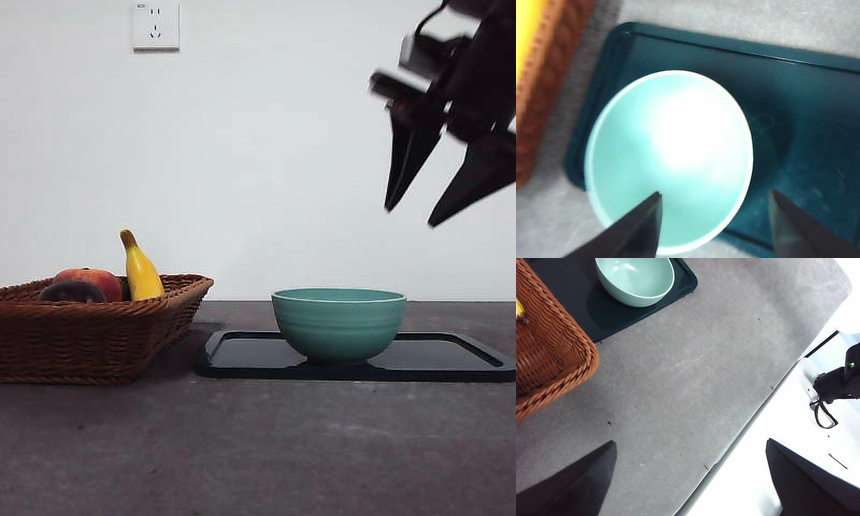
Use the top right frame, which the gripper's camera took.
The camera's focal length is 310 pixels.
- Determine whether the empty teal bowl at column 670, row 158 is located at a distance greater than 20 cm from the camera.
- yes
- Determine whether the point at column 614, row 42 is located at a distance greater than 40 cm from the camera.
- no
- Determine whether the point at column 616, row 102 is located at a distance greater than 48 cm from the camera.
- no
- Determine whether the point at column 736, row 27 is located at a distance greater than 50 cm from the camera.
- no
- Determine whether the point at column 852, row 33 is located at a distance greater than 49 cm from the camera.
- no
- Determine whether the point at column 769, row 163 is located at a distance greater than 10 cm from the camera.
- yes
